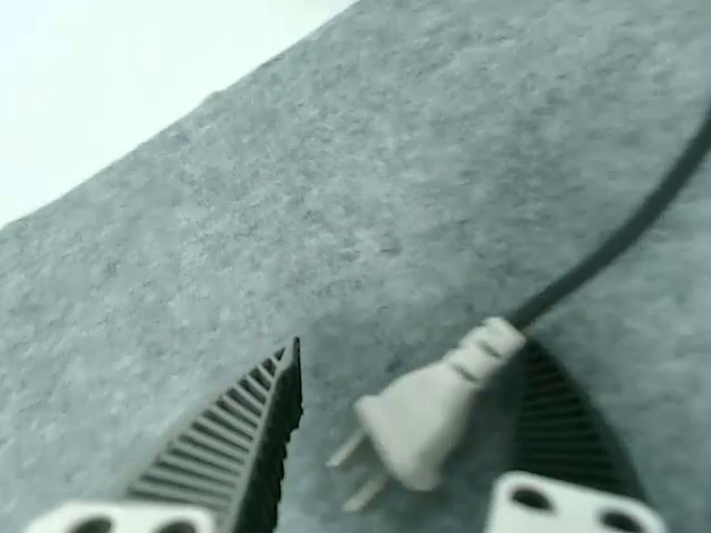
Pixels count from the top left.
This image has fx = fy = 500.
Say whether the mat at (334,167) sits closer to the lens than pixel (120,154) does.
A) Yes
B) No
A
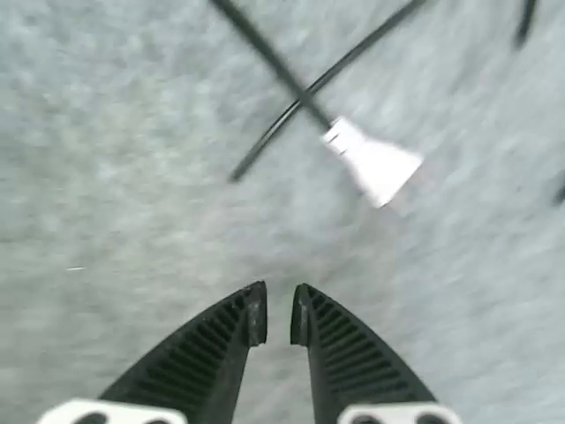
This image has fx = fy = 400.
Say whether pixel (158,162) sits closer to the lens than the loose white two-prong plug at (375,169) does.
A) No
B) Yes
B
